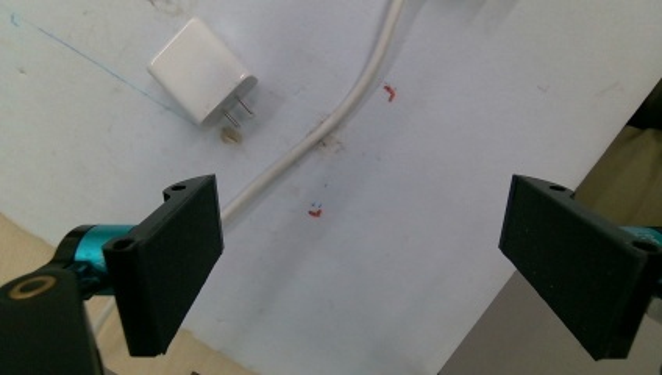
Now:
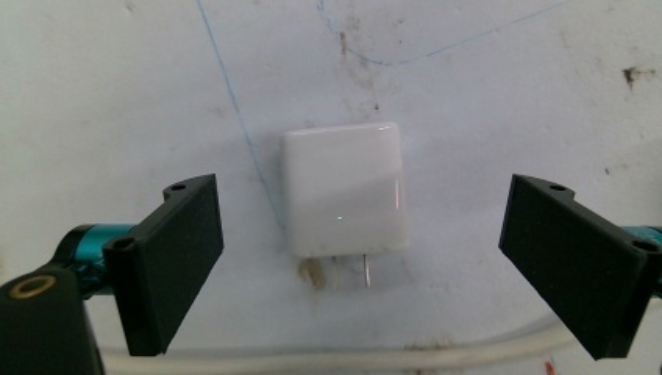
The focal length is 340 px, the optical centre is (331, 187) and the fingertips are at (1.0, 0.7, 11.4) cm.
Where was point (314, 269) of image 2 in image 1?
[230, 133]
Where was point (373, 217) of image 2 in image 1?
[221, 73]
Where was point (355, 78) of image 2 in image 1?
[170, 13]
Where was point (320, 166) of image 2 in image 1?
[177, 69]
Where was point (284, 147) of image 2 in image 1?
[154, 75]
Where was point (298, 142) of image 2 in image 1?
[158, 66]
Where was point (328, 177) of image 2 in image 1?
[185, 71]
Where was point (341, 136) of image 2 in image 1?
[175, 46]
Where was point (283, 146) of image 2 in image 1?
[153, 74]
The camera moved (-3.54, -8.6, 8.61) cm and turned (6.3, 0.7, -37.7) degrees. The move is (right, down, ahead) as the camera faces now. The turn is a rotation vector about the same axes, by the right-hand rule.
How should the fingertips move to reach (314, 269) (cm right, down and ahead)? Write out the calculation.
In image 1: (230, 133)
Lens distortion: small
With the camera's turn undone = (230, 133) rotated by (-6.3, -0.7, 37.7) degrees = (269, 117)
Parallax in y = 117 - 269 = -152 px
Pixels from centre = 117 - 187 = -70 px
Depth = (focal length * move down - pixels from centre * move ahead) / parallax = (340 * (-8.6) - (-70) * 8.61) / (-152) = (-2924 - (-602.7)) / (-152) = -2321.3 / (-152) = 15.3 cm
Right of the camera = (x - centre x) * depth / focal length = (314 - 331) * 15.3 / 340 = -0.8 cm
Down from the camera = (y - centre y) * depth / focal length = (269 - 187) * 15.3 / 340 = 3.7 cm
Offset = (right, down, depth) - fingertips = (-0.8, 3.7, 15.3) - (1.0, 0.7, 11.4) = (-1.8, 3.0, 3.9) cm
Between the fingers? no
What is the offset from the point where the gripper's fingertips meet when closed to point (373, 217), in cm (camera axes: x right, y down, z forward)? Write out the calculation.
In image 1: (221, 73)
Lens distortion: small
With the camera's turn undone = (221, 73) rotated by (-6.3, -0.7, 37.7) degrees = (299, 68)
Parallax in y = 68 - 217 = -149 px
Pixels from centre = 68 - 187 = -119 px
Depth = (focal length * move down - pixels from centre * move ahead) / parallax = (340 * (-8.6) - (-119) * 8.61) / (-149) = (-2924 - (-1024.59)) / (-149) = -1899.41 / (-149) = 12.7 cm
Right of the camera = (x - centre x) * depth / focal length = (373 - 331) * 12.7 / 340 = 1.6 cm
Down from the camera = (y - centre y) * depth / focal length = (217 - 187) * 12.7 / 340 = 1.1 cm
Offset = (right, down, depth) - fingertips = (1.6, 1.1, 12.7) - (1.0, 0.7, 11.4) = (0.6, 0.4, 1.3) cm
Between the fingers? maybe
